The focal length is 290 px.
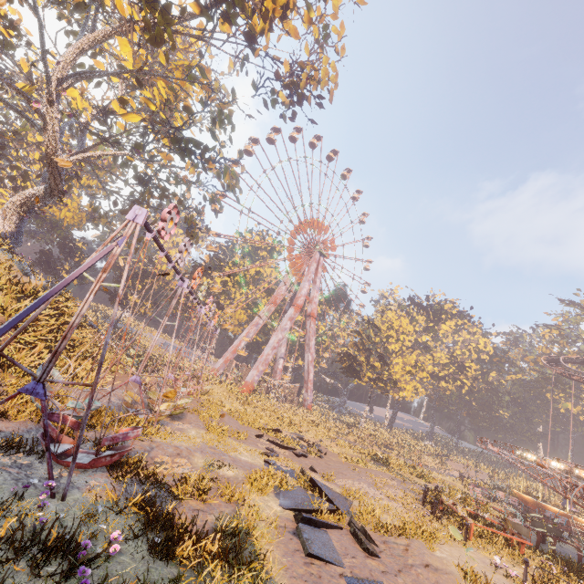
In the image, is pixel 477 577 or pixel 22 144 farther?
pixel 22 144

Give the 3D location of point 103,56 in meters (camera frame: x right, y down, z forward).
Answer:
(-15.61, -19.54, 24.19)

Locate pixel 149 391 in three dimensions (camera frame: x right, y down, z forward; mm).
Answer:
(-7451, 5213, 15234)

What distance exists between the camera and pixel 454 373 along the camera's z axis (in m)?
55.6

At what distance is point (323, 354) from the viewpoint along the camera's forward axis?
194ft

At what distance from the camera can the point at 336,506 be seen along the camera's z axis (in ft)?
33.1

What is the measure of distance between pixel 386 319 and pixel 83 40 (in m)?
42.4

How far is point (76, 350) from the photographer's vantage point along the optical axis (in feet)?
51.5

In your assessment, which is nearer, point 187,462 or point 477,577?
point 477,577

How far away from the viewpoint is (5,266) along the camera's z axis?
641 inches

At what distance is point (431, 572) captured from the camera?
794cm

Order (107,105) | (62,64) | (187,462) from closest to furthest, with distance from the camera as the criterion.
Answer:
(187,462), (62,64), (107,105)

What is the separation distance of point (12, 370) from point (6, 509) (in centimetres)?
908

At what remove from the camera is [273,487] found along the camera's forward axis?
10.1 m

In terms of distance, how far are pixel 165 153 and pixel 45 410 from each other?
18123 millimetres

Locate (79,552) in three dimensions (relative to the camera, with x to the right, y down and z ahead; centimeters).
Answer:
(-312, 383, 430)

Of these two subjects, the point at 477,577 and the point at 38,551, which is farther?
the point at 477,577

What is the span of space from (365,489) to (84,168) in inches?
2463

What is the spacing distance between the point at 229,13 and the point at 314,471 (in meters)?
24.1

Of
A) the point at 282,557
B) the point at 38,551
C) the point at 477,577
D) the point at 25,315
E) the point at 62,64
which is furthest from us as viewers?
the point at 62,64

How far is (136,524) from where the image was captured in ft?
19.0

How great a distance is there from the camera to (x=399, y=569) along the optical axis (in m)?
7.82

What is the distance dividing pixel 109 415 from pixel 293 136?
164 ft
